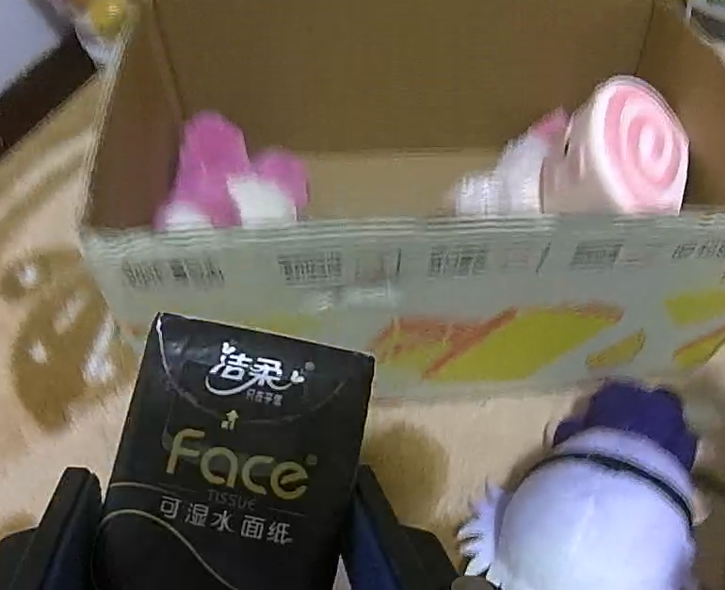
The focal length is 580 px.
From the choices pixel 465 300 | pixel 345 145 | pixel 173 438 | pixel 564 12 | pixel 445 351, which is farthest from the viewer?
pixel 345 145

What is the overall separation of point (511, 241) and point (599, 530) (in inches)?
3.48

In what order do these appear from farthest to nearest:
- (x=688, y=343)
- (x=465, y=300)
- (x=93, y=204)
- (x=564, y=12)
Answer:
(x=564, y=12), (x=688, y=343), (x=465, y=300), (x=93, y=204)

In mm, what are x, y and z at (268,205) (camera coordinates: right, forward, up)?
(-36, 228, 35)

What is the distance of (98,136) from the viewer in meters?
0.150

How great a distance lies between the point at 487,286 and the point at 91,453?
160 mm

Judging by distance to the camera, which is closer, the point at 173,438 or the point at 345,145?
the point at 173,438

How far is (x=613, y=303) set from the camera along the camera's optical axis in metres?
0.179

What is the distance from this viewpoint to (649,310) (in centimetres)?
18.7

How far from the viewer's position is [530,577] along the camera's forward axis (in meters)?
0.162

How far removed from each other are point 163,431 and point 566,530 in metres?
0.124

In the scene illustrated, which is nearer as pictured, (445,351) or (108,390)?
(445,351)

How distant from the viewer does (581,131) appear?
225mm

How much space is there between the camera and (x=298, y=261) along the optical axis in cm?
14.1

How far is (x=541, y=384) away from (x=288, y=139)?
0.168 metres

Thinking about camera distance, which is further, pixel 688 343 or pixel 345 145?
pixel 345 145

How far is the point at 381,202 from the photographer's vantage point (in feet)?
0.934

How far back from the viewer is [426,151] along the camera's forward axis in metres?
0.306

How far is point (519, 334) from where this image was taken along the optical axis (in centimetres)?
18.9

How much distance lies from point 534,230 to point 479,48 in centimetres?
15.1

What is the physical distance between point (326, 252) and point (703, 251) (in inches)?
4.66

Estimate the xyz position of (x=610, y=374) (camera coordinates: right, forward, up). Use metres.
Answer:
(0.106, 0.228, -0.031)

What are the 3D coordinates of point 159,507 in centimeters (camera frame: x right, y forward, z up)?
(-3.5, 9.5, -3.8)
